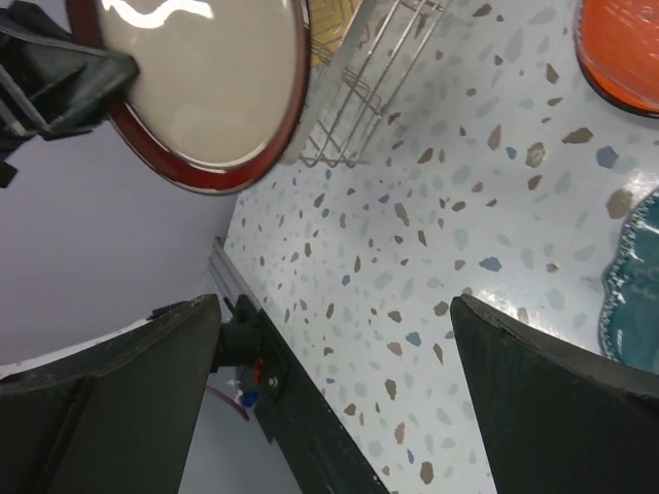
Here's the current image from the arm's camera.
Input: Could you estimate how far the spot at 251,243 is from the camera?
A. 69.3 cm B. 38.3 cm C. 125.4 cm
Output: A.
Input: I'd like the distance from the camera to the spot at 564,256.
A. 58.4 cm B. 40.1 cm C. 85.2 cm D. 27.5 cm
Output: D.
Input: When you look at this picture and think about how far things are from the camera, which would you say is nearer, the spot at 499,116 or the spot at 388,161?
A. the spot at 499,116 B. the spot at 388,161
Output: A.
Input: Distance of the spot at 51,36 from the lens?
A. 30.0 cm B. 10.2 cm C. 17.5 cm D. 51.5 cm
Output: A.
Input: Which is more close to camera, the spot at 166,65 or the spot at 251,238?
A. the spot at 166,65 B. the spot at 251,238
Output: A.
